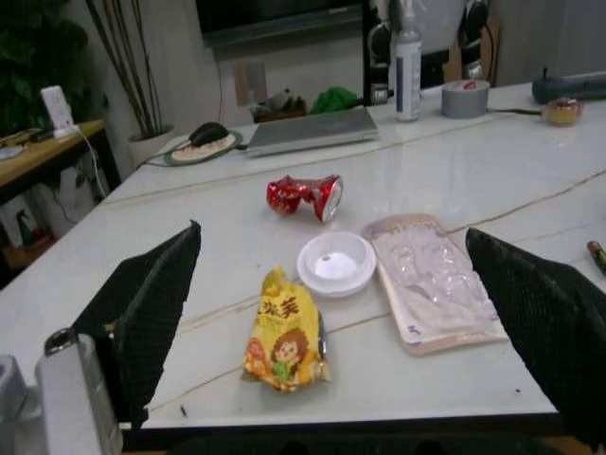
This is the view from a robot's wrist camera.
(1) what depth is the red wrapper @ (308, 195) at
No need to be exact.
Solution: Measured from the camera, the red wrapper @ (308, 195) is 0.46 m away.
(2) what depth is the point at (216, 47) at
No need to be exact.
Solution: Measured from the camera, the point at (216, 47) is 2.40 m away.
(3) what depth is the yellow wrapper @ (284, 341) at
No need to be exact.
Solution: Measured from the camera, the yellow wrapper @ (284, 341) is 0.29 m away.
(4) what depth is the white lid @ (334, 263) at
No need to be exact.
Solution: Measured from the camera, the white lid @ (334, 263) is 0.39 m away.
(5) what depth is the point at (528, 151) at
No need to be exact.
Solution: Measured from the camera, the point at (528, 151) is 0.55 m away.
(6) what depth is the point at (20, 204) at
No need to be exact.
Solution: Measured from the camera, the point at (20, 204) is 2.39 m away.
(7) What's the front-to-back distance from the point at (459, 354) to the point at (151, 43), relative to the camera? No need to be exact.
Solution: The point at (151, 43) sits deeper in the scene than the point at (459, 354), by 2.14 m.
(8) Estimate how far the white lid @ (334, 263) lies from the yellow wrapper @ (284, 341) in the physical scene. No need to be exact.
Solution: distance from the yellow wrapper @ (284, 341) to the white lid @ (334, 263) is roughly 0.13 m
